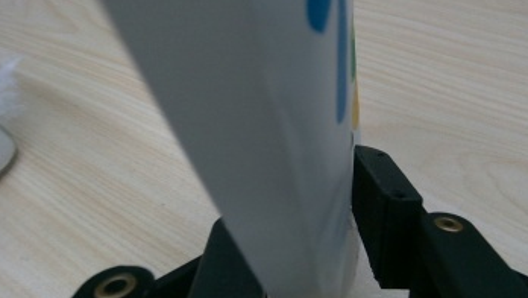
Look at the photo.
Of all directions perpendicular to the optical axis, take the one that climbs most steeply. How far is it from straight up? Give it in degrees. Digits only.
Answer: 52
